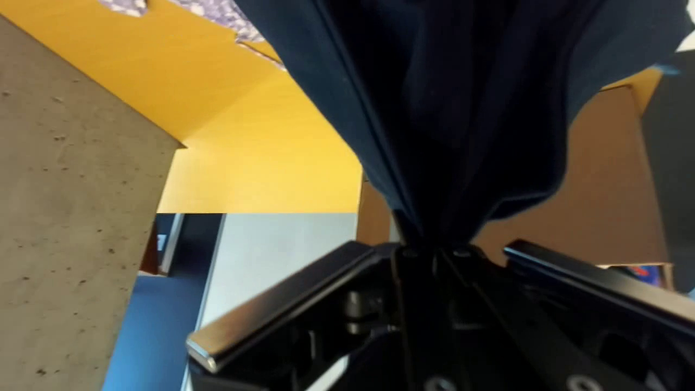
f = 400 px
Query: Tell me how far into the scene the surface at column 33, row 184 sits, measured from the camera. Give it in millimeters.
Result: Roughly 665 mm.
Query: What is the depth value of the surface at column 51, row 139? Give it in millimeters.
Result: 689 mm or so.
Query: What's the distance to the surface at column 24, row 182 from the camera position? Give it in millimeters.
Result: Maybe 651 mm.
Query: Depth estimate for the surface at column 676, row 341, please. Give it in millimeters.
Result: The camera is 95 mm from the surface at column 676, row 341.
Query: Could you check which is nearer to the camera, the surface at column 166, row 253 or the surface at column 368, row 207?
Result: The surface at column 368, row 207 is closer to the camera.
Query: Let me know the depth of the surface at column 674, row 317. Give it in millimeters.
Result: I'd say 96 mm.
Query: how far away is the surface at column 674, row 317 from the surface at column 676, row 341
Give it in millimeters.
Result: roughly 6 mm
